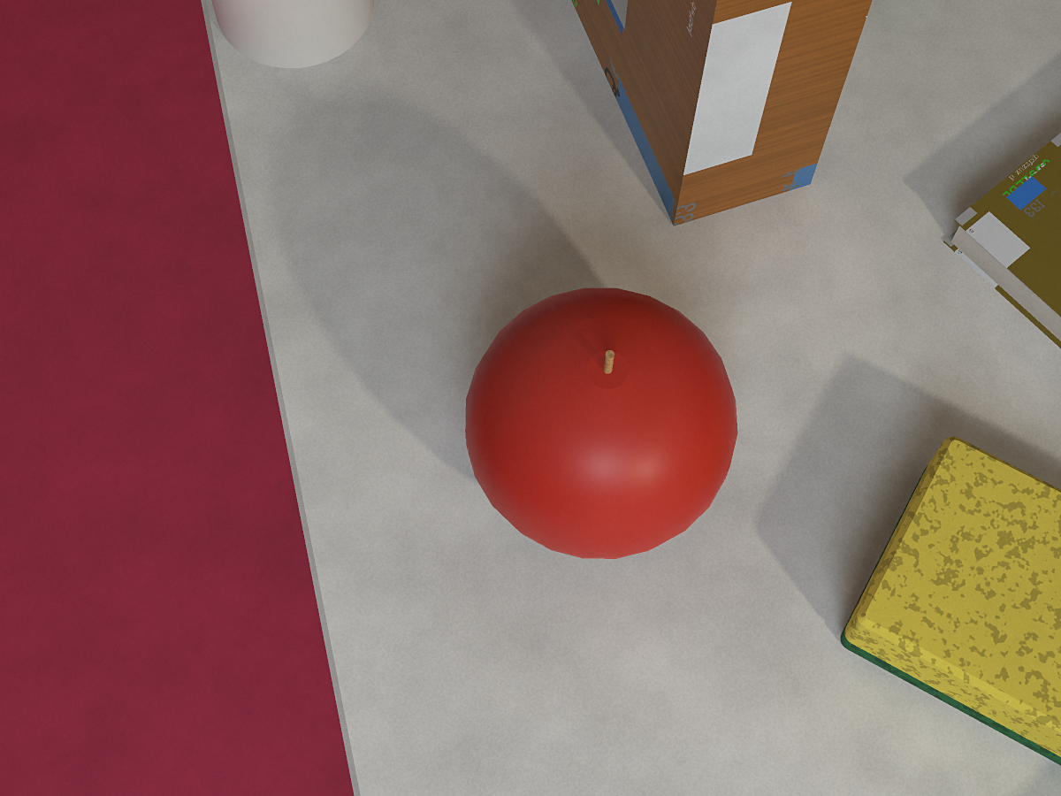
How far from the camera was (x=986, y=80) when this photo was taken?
1.865 ft

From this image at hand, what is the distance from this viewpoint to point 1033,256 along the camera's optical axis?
520 mm

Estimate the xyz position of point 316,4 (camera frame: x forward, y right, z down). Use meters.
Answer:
(0.538, -0.076, -0.139)

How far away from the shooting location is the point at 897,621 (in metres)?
0.454

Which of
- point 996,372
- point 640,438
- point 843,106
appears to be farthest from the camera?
point 843,106

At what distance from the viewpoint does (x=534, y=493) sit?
1.439 feet

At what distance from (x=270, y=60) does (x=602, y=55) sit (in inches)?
4.82

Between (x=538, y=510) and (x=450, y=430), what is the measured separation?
0.076 m

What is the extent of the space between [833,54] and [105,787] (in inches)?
31.04

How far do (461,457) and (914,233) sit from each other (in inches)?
7.14

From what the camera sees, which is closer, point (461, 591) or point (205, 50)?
point (461, 591)

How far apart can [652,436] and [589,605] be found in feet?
0.258

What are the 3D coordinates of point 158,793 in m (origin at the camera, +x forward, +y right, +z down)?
(1.049, -0.256, 0.272)

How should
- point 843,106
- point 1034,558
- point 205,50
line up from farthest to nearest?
point 205,50 > point 843,106 > point 1034,558

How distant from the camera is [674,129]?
1.654ft

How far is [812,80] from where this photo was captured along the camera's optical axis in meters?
0.484

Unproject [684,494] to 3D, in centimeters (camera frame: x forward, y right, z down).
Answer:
(44.0, 4.5, 2.8)

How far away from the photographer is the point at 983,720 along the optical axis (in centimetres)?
46.7

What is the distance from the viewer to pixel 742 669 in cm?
47.7

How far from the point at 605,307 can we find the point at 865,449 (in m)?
0.116

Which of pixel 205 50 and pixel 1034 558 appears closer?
pixel 1034 558

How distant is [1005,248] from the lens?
522 millimetres

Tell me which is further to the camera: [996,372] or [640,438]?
[996,372]
